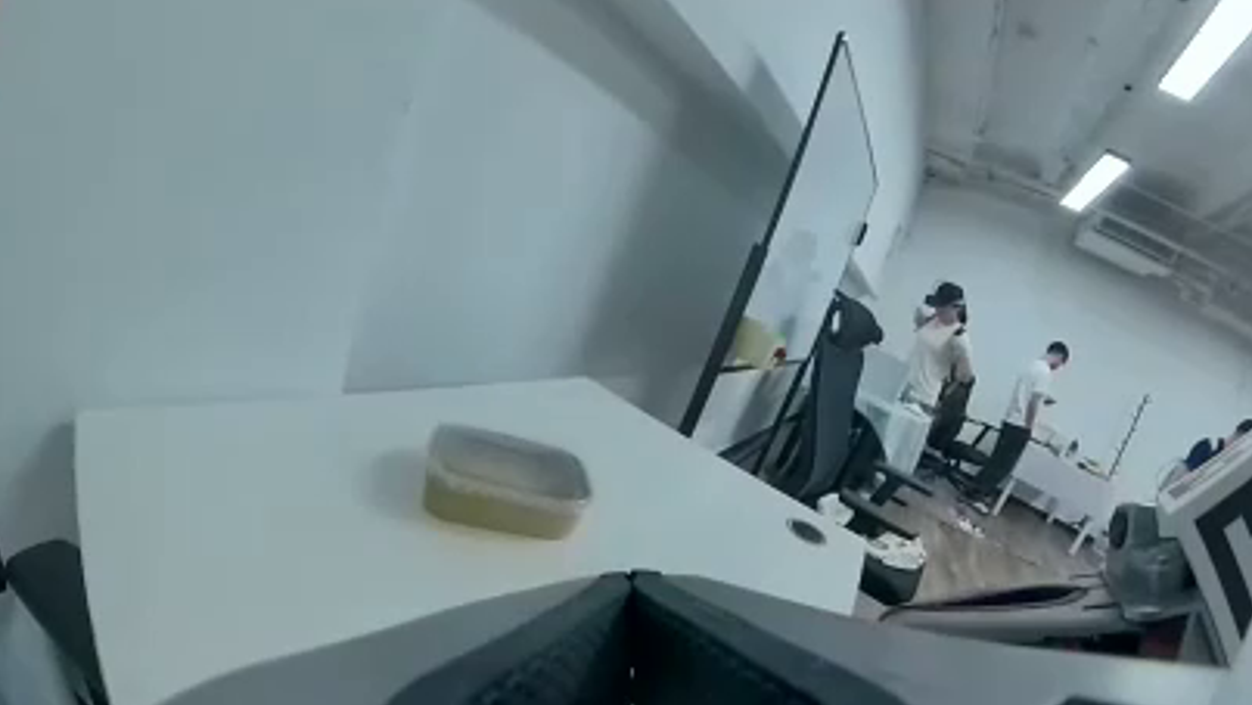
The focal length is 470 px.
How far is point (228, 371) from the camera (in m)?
0.405
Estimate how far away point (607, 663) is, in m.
0.093
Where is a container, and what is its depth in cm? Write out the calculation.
Pixel: (507, 479)
Endpoints: (425, 468), (590, 501)
Size in the image = √((590 − 425)² + (501 − 468)²) = 168 px
Actual size ≈ 15.4 cm
Distance from the camera = focal length × actual size / size in the image = 470 × 15.4 / 168 = 43.1 cm
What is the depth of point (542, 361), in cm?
110.9
